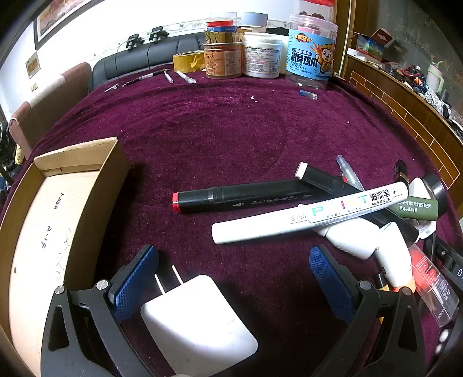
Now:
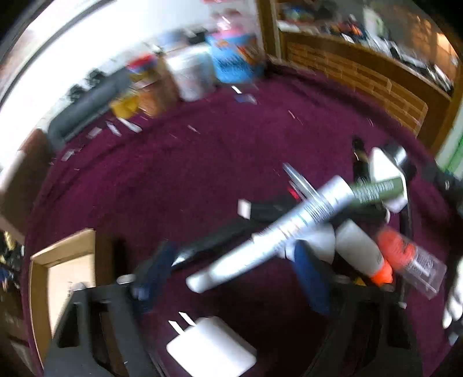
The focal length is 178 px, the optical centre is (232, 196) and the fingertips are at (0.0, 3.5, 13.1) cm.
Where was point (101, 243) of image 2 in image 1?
[118, 156]
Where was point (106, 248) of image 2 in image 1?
[121, 164]
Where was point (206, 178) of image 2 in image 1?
[254, 138]
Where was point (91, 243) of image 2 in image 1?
[106, 156]
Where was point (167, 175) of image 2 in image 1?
[214, 123]
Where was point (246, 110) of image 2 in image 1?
[307, 102]
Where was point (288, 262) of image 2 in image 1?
[325, 243]
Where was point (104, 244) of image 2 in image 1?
[122, 157]
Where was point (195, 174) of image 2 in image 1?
[243, 131]
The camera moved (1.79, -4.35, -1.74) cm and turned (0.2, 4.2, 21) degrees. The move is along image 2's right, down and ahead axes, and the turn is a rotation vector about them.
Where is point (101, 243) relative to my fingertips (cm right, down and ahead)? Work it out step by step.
In image 1: (118, 156)
Lens distortion: too large to triangulate
Depth by eye ≈ 14.5 cm
Right of the camera ≈ -13.9 cm
Down from the camera ≈ 5.0 cm
Offset = (right, down, depth) - fingertips = (-13.9, 5.0, 14.5) - (0.0, 3.5, 13.1) = (-13.9, 1.5, 1.4) cm
If I closed now, would that point be between the fingertips? no
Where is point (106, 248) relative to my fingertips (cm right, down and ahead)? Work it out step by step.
In image 1: (121, 164)
Lens distortion: too large to triangulate
Depth by eye ≈ 15.1 cm
Right of the camera ≈ -13.7 cm
Down from the camera ≈ 5.7 cm
Offset = (right, down, depth) - fingertips = (-13.7, 5.7, 15.1) - (0.0, 3.5, 13.1) = (-13.7, 2.2, 2.0) cm
If I closed now, would that point be between the fingertips? no
